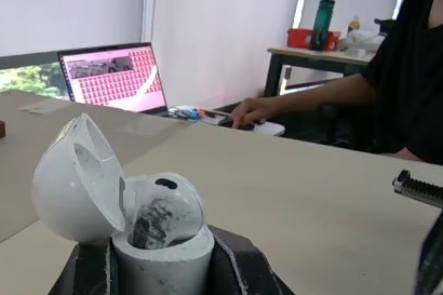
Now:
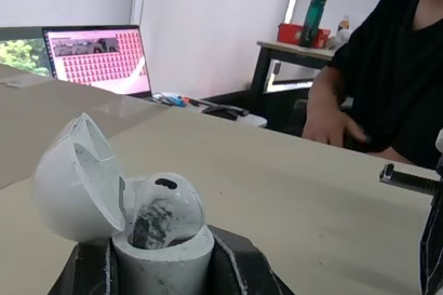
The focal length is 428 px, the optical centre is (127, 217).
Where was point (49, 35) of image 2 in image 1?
[64, 58]
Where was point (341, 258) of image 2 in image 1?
[379, 268]
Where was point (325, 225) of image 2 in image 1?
[358, 235]
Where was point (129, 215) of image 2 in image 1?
moved
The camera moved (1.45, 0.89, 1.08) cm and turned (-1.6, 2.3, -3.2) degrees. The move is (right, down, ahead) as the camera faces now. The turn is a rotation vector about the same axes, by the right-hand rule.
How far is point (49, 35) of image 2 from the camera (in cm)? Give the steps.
Same point in image 1: (64, 58)
Lens distortion: small
Corrected for the turn = (64, 58) rotated by (1.6, -2.3, 3.2) degrees = (55, 39)
Disparity in x = 55 − 49 = 6 px, too small to triangulate
Depth ≈ 97.4 cm
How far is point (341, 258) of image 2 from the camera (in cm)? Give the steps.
Same point in image 1: (379, 268)
Lens distortion: small
Corrected for the turn = (379, 268) rotated by (1.6, -2.3, 3.2) degrees = (353, 268)
Disparity in x = 353 − 341 = 12 px
Pixels from centre = 353 − 127 = 226 px
Depth = (focal length × move right − pixels from centre × move ahead) ÷ disparity = (428 × 1.45 − 226 × 1.08) ÷ 12 = (620.6 − 244.08) ÷ 12 = 376.52 ÷ 12 = 31.4 cm
